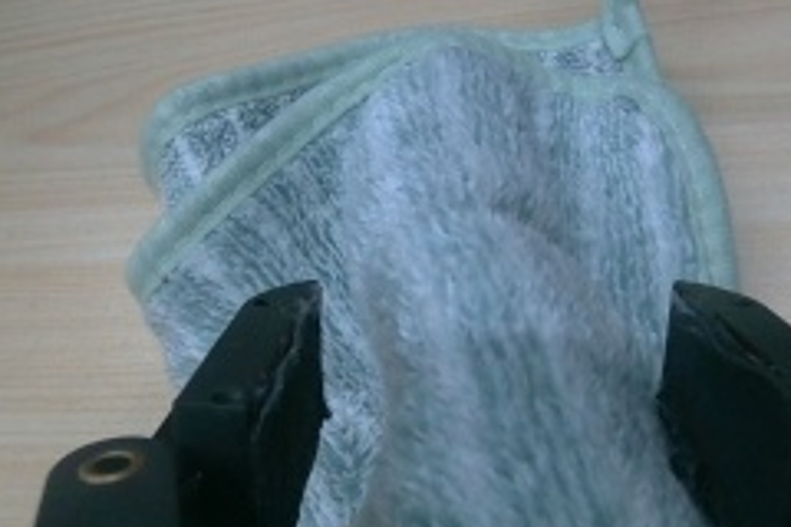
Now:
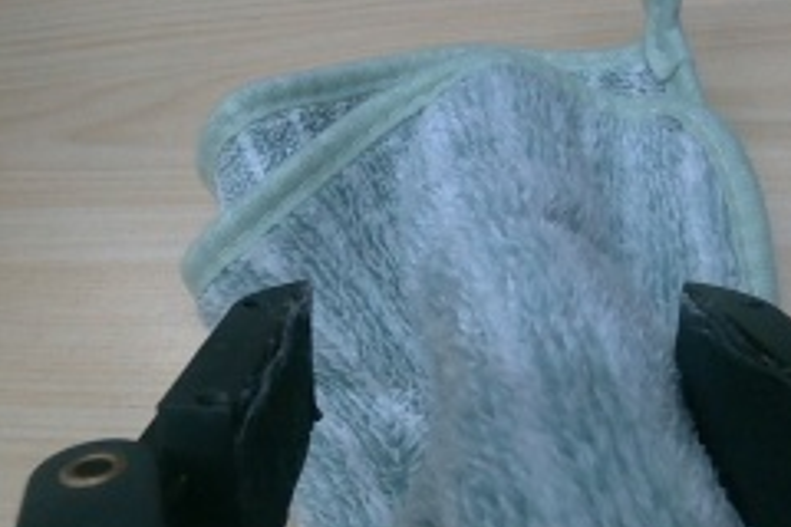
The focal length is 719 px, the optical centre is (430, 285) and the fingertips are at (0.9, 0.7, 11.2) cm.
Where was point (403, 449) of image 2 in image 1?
[357, 454]
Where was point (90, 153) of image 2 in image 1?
[48, 153]
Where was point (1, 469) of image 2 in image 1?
out of view
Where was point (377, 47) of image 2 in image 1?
[334, 35]
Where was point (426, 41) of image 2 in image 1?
[384, 26]
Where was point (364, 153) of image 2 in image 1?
[306, 147]
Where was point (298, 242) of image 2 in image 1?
[237, 245]
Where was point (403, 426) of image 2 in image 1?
[357, 429]
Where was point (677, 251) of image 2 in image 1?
[634, 238]
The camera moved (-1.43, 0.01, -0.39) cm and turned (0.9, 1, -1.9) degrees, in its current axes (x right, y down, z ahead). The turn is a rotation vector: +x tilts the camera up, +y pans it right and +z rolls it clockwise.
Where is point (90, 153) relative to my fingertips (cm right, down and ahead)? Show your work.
In image 1: (48, 153)
Lens distortion: small
With the camera's turn undone = (48, 153) rotated by (-0.9, -1, 1.9) degrees = (37, 151)
Disparity in x = 37 − 90 = -53 px
Pixels from centre = 37 − 430 = -393 px
Depth = (focal length × move right − pixels from centre × move ahead) / disparity = (719 × (-1.43) − (-393) × (-0.39)) / (-53) = (-1028.17 − 153.27) / (-53) = -1181.44 / (-53) = 22.3 cm
Right of the camera = (x − centre x) × depth / focal length = (90 − 430) × 22.3 / 719 = -10.5 cm
Down from the camera = (y − centre y) × depth / focal length = (153 − 285) × 22.3 / 719 = -4.1 cm
Offset = (right, down, depth) − fingertips = (-10.5, -4.1, 22.3) − (0.9, 0.7, 11.2) = (-11.4, -4.8, 11.1) cm
Between the fingers? no
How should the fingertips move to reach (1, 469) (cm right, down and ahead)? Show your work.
In image 1: out of view, so can't triangulate
Depth ≈ 16.3 cm
Right of the camera = (x − centre x) × depth / focal length = (1 − 430) × 16.3 / 719 = -9.7 cm
Down from the camera = (y − centre y) × depth / focal length = (469 − 285) × 16.3 / 719 = 4.2 cm
Offset = (right, down, depth) − fingertips = (-9.7, 4.2, 16.3) − (0.9, 0.7, 11.2) = (-10.6, 3.5, 5.1) cm
Between the fingers? no
